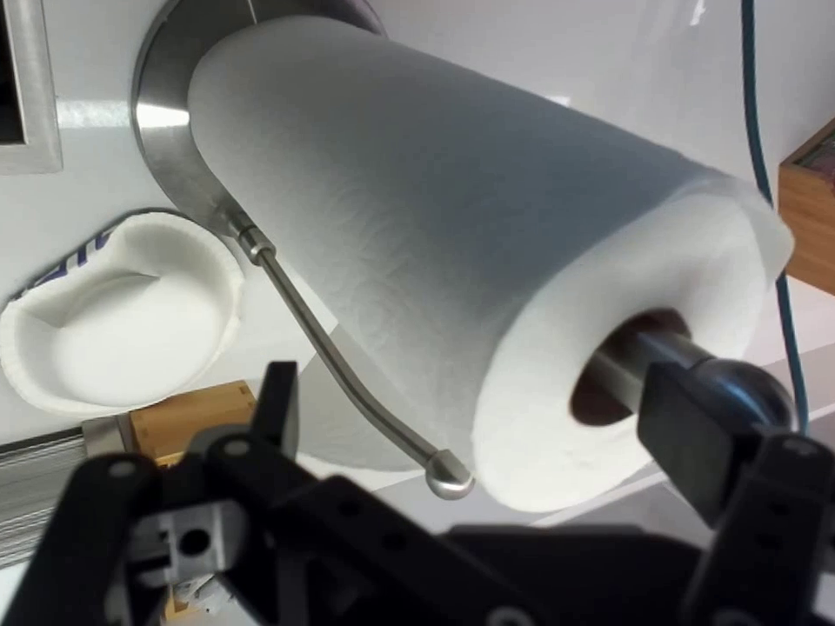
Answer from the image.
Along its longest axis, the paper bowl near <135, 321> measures 16 centimetres.
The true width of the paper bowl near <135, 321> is 11 centimetres.
